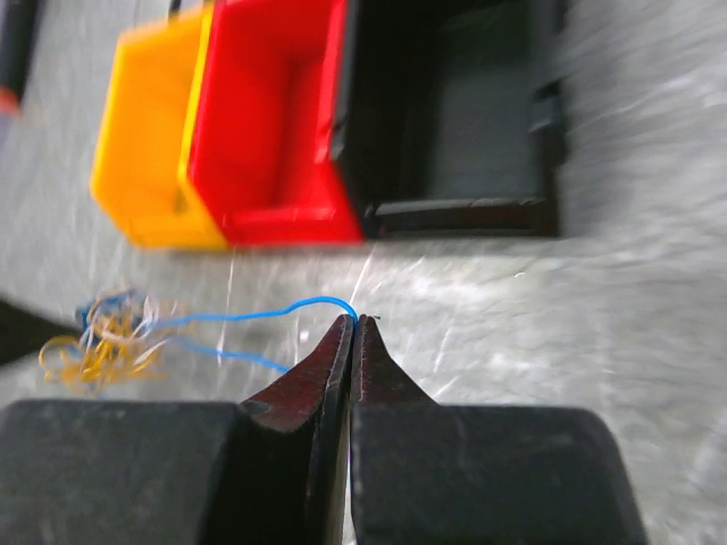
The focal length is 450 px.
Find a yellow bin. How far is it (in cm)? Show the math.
Pixel: (142, 187)
Edge pixels: (146, 28), (160, 247)
Apparent span = √((160 − 146)² + (247 − 28)²) = 219 px
Actual span ≈ 18.3 cm
Depth = focal length × actual span ÷ apparent span = 450 × 18.3 ÷ 219 = 37.6 cm
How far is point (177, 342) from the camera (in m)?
0.40
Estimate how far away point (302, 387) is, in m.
0.09
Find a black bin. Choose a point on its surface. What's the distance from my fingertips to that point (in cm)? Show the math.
Where the fingertips would meet: at (356, 325), depth ≈ 14.9 cm
Black bin: at (450, 131), depth ≈ 30.4 cm
Forward = object depth − fingertip depth = 30.4 − 14.9 = 15.5 cm
Right of the fingertips ≈ 5.9 cm
Down from the fingertips ≈ -11.3 cm
Straight-line distance = √(forward² + right² + down²) = √(15.5² + 5.9² + (-11.3)²) = 20.1 cm
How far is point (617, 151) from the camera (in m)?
0.25
